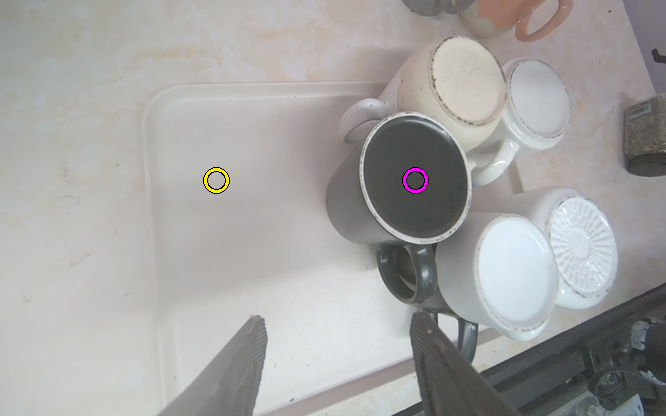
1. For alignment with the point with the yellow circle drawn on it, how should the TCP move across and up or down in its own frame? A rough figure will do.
Left 10 cm, up 1 cm
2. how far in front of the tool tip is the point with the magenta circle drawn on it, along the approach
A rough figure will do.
About 7 cm
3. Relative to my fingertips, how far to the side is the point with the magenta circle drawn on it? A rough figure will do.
Right 5 cm
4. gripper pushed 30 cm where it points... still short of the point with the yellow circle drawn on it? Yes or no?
No
